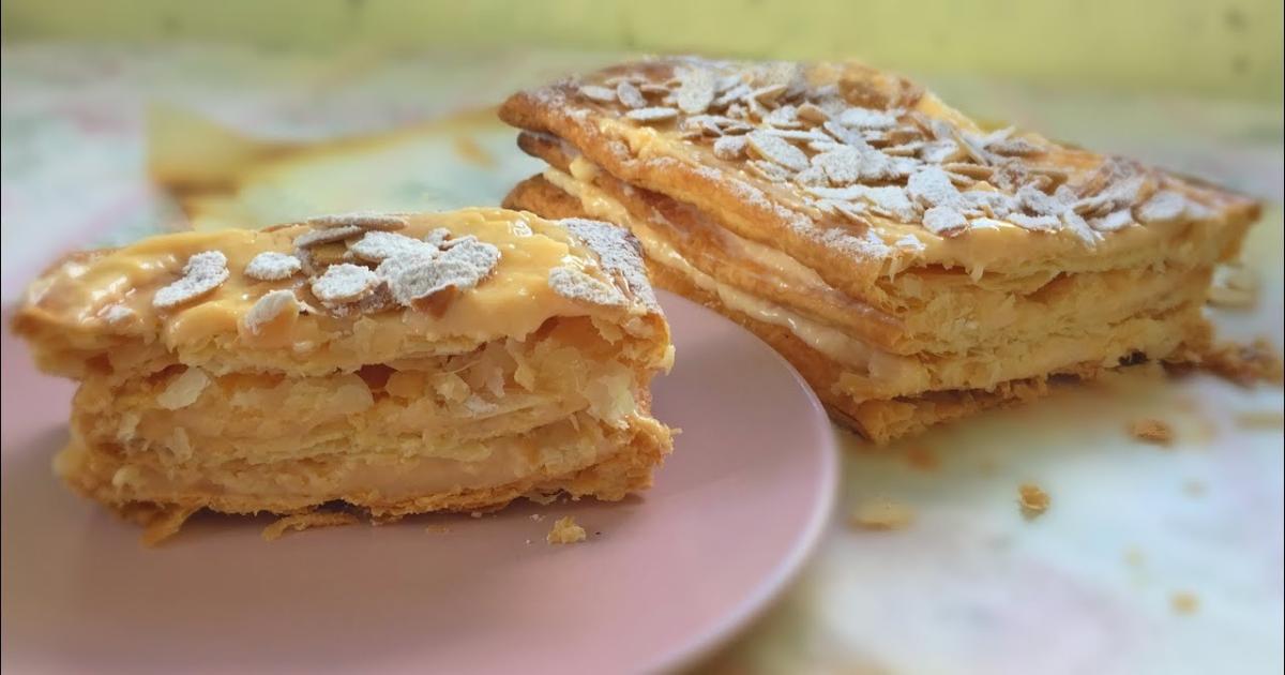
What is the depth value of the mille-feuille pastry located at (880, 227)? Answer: Its depth is about 38.9 cm.
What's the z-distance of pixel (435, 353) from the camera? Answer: That's 33.9 cm.
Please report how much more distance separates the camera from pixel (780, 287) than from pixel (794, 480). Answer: Around 6.0 cm deeper.
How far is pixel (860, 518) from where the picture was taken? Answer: Estimated at 36.9 cm.
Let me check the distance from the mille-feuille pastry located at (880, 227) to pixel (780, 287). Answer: About 2.9 cm.
